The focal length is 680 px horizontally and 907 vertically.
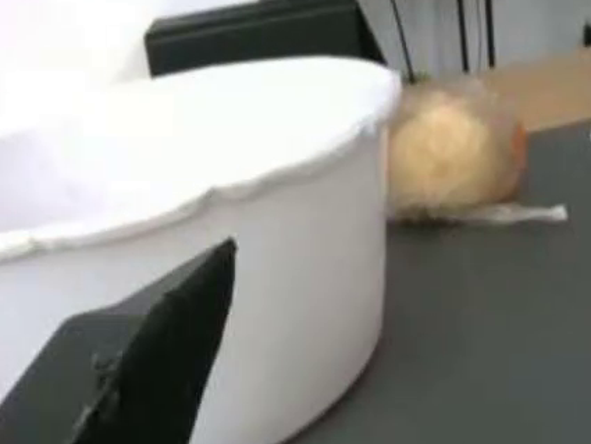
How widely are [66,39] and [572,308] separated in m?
0.67

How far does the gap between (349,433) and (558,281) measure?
0.13m

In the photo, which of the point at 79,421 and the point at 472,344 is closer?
the point at 79,421

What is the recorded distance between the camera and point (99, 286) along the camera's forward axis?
210 mm

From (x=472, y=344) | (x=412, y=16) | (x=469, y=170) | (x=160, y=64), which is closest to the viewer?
(x=472, y=344)

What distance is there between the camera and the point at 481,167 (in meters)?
0.39

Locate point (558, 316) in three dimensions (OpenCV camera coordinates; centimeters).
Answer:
(12.1, 3.2, 29.4)

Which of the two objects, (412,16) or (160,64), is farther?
(412,16)

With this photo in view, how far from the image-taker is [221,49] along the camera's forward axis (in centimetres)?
65.7

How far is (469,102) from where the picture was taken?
0.41m

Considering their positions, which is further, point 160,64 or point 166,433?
point 160,64

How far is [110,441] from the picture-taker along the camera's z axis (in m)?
0.09

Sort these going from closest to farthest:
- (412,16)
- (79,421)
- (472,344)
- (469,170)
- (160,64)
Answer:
(79,421)
(472,344)
(469,170)
(160,64)
(412,16)

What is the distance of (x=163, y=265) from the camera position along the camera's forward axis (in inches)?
8.34

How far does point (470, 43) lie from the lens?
2.92 m

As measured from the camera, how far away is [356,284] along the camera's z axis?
0.26 m

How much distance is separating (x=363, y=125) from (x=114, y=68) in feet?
2.07

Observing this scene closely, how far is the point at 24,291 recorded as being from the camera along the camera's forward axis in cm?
21.0

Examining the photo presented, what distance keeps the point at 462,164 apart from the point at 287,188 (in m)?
0.19

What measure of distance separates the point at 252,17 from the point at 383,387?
1.417ft

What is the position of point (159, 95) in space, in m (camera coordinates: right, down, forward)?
(-0.072, -0.051, 0.399)

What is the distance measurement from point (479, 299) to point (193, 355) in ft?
0.75

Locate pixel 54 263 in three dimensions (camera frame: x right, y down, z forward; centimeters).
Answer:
(-6.5, 0.9, 20.6)
